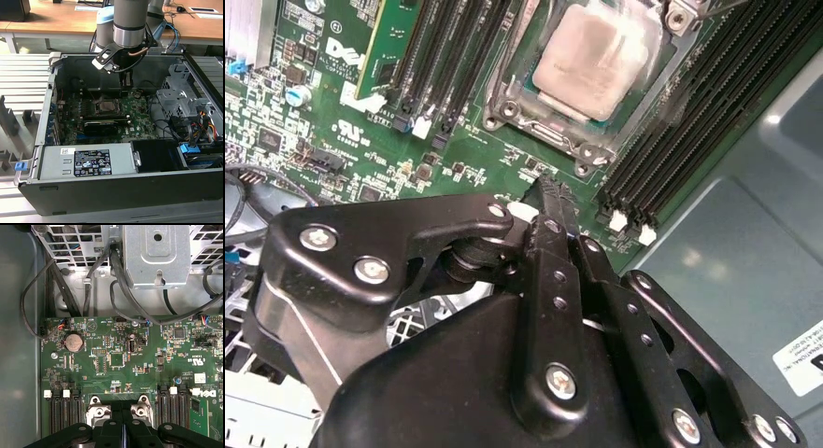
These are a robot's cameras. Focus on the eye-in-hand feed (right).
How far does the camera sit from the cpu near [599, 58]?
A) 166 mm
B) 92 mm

A

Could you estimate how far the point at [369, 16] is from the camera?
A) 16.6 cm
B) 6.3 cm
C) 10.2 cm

A

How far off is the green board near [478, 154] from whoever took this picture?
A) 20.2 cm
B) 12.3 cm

A

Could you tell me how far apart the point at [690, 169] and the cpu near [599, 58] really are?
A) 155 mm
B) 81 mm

B

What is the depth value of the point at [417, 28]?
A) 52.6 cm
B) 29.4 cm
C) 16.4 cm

C

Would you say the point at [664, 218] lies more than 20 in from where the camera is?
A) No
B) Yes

A

